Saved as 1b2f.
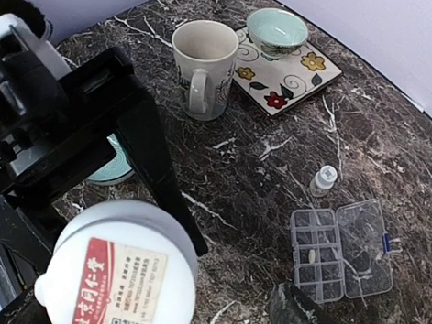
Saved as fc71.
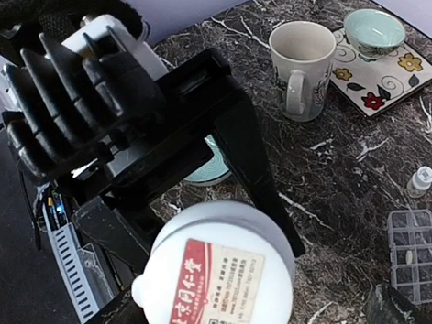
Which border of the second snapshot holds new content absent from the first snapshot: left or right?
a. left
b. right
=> a. left
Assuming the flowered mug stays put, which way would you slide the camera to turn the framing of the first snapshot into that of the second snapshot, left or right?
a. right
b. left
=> b. left
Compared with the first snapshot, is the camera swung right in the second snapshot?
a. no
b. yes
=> a. no
